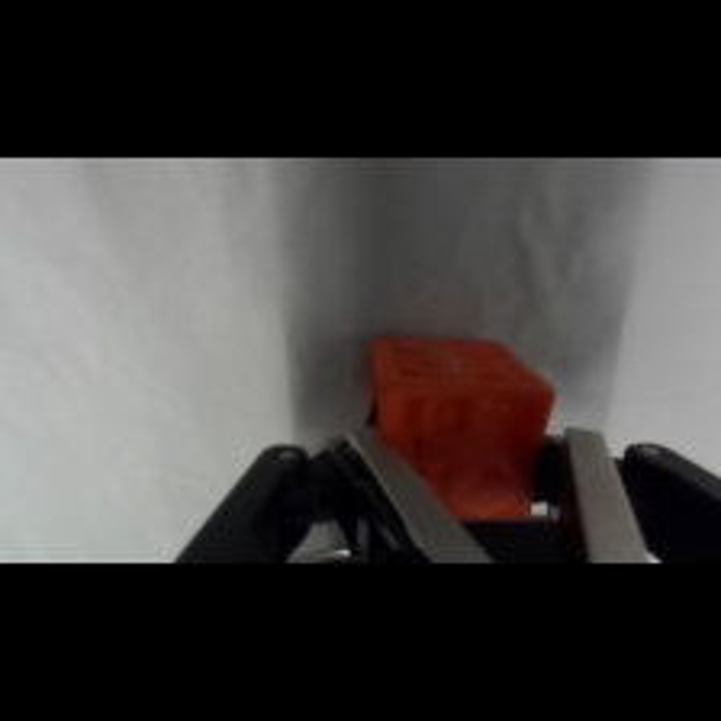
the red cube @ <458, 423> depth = 11.2 cm
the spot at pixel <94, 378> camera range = 16.8 cm
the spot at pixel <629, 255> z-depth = 15.4 cm
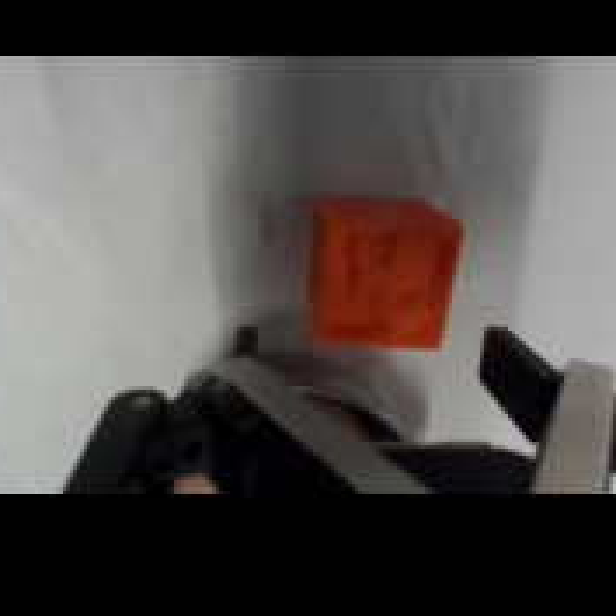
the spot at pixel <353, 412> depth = 18.7 cm
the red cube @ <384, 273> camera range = 15.7 cm
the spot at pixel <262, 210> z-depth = 20.2 cm
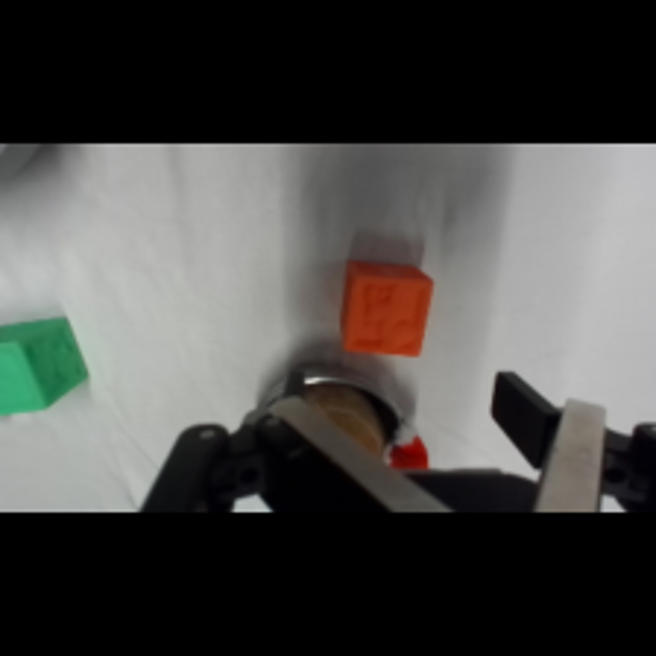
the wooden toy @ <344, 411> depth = 24.8 cm
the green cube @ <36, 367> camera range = 25.0 cm
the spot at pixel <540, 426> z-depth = 11.6 cm
